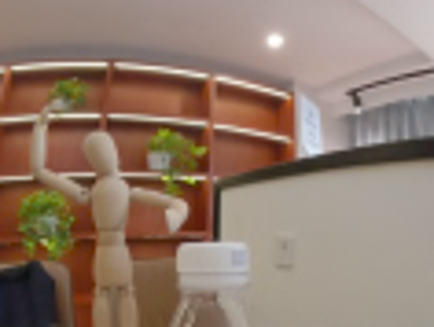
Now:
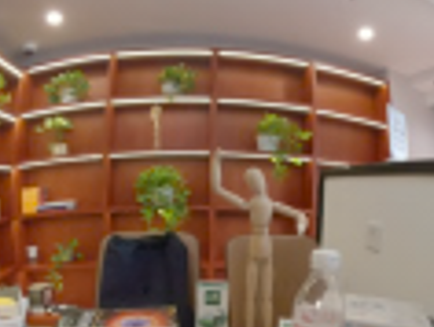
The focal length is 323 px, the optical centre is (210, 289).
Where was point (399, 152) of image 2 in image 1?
[312, 148]
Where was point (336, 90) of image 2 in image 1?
[236, 103]
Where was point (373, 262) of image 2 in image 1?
[285, 282]
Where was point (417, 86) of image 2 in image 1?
[325, 97]
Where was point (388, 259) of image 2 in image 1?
[305, 275]
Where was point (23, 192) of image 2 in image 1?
out of view
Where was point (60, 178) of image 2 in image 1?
out of view
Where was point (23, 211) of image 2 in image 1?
out of view
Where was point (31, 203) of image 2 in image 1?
out of view
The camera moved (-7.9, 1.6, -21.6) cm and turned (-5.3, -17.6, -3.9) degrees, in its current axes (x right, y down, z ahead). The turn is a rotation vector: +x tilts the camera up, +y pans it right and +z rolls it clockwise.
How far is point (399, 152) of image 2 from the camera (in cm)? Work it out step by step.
Match in image 1: (312, 148)
Lens distortion: too large to triangulate
Depth by eye ≈ 89.8 cm
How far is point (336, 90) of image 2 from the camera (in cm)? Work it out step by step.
Match in image 1: (236, 103)
Lens distortion: too large to triangulate
Depth by eye ≈ 230.1 cm
